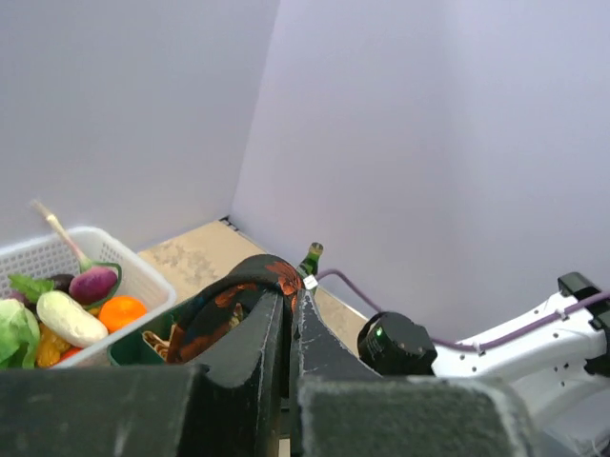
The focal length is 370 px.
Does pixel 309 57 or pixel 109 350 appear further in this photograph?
pixel 309 57

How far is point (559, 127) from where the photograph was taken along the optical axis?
0.625 metres

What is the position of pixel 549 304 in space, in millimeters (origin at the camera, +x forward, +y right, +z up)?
(420, 273, -83)

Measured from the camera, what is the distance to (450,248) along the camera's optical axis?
801 millimetres

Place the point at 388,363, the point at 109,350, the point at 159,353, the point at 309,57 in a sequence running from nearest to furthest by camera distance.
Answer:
1. the point at 388,363
2. the point at 109,350
3. the point at 159,353
4. the point at 309,57

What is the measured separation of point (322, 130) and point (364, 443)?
88.4 cm

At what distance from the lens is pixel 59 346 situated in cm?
57.2

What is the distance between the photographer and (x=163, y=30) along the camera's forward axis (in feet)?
2.079

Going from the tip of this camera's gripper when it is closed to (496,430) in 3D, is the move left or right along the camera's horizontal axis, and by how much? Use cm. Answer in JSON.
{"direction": "right", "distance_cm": 2.3}

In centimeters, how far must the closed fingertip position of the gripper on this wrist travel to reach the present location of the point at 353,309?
81.2

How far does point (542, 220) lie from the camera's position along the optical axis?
687mm

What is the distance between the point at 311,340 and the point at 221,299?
0.072m

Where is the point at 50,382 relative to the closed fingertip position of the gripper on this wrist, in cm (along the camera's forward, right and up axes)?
(-11.6, -1.5, 1.1)

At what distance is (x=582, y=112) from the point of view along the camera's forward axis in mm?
602

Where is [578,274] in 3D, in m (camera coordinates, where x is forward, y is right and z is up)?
(0.435, 0.316, -0.051)

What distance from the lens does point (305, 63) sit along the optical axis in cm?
84.2

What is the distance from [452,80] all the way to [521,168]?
8.16 inches

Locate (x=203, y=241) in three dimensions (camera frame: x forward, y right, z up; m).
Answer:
(0.964, -0.279, -0.025)

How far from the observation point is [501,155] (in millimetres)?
689

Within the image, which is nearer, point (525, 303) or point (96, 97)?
point (96, 97)

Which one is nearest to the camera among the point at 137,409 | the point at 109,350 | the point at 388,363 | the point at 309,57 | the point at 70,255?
the point at 137,409

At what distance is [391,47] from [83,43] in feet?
1.759

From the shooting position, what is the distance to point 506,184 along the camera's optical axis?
0.700 meters

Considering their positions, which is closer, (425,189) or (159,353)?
(159,353)

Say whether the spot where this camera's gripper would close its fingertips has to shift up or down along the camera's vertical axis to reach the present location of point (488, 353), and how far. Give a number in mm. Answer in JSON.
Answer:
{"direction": "down", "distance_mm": 115}

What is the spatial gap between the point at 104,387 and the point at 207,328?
4.96 inches

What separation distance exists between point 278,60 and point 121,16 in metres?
0.384
